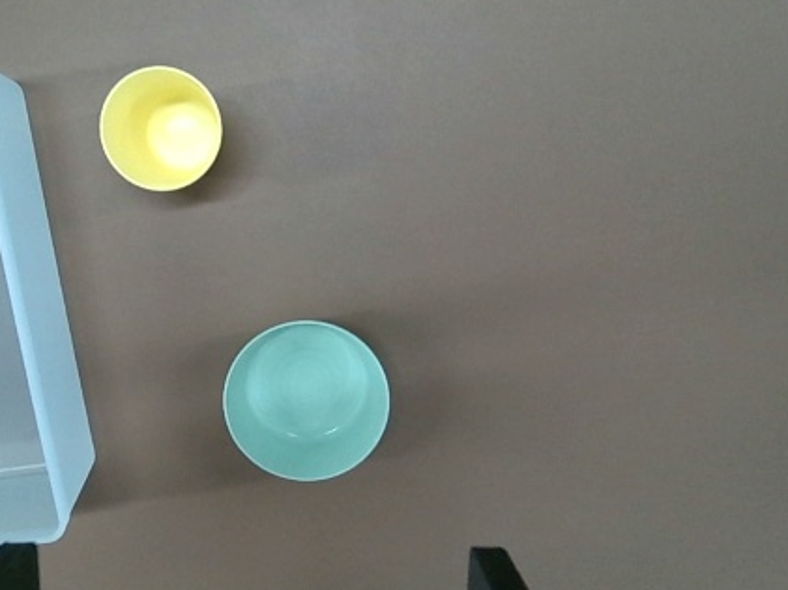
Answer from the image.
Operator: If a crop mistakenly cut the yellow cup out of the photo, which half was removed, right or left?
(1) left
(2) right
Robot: (1)
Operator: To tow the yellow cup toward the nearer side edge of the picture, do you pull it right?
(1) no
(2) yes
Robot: (1)
